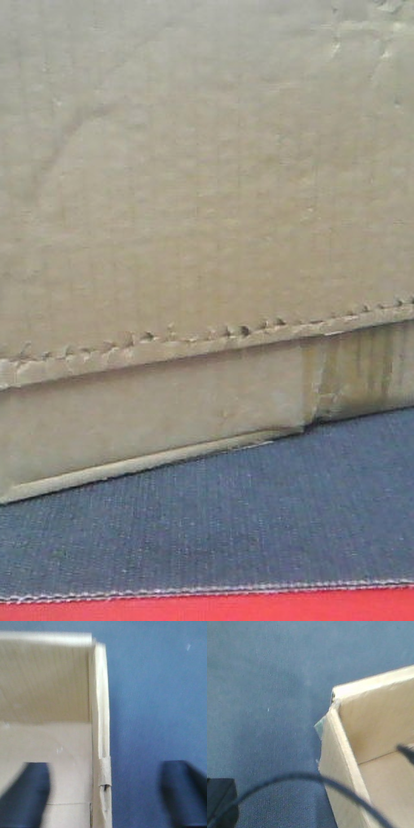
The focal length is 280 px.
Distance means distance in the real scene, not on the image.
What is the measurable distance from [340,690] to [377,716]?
7.1cm

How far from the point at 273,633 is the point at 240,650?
0.225 feet

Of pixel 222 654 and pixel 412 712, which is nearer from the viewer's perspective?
pixel 412 712

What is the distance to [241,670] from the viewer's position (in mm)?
483

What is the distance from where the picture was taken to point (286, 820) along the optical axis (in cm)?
37.5

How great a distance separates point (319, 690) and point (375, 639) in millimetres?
160

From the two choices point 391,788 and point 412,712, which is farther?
point 391,788

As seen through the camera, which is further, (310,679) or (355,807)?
(310,679)

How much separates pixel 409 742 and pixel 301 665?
22.3 centimetres

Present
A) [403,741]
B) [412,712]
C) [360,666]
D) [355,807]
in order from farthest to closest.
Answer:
1. [360,666]
2. [403,741]
3. [412,712]
4. [355,807]

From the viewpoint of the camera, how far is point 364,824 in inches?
7.74

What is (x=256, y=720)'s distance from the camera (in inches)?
17.43

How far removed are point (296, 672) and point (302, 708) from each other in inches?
2.81

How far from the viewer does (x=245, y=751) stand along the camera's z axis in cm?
42.1

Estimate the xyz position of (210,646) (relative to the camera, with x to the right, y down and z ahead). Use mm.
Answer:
(-175, -137, 506)

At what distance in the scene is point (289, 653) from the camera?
19.70 inches

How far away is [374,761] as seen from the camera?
0.405 m

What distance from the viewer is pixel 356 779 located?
0.643ft

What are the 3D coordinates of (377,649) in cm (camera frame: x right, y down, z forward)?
(12.4, -14.0, 51.0)

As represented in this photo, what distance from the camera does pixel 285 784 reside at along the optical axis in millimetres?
395

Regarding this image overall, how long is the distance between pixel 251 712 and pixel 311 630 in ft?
0.657

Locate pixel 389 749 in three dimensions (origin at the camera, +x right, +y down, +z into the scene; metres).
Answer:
(0.112, 0.035, 0.392)

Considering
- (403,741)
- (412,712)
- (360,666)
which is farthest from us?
(360,666)
